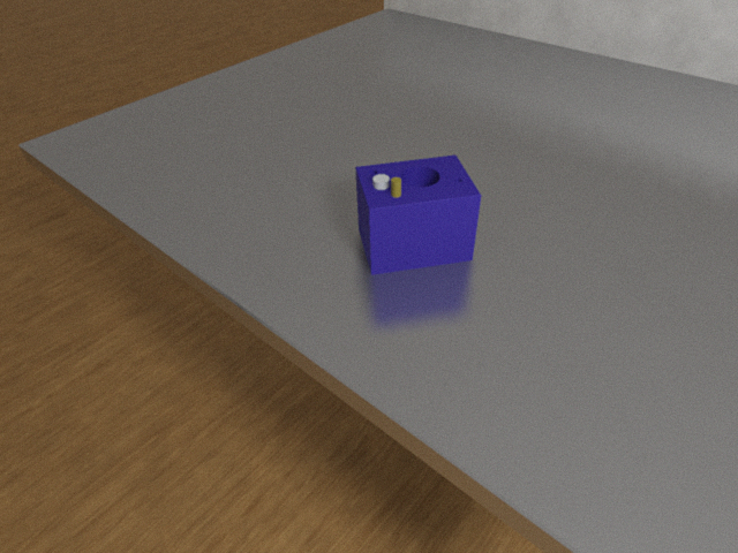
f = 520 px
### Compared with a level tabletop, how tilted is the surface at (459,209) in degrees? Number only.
90

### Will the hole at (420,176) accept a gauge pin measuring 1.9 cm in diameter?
yes

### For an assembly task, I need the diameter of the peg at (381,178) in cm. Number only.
1.5

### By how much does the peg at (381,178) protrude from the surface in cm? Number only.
0.7

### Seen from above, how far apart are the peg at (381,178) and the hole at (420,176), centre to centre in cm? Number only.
4.1

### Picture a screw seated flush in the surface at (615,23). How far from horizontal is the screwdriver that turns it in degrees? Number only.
0

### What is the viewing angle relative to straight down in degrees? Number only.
48

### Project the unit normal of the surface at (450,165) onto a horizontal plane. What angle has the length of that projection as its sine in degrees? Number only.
0

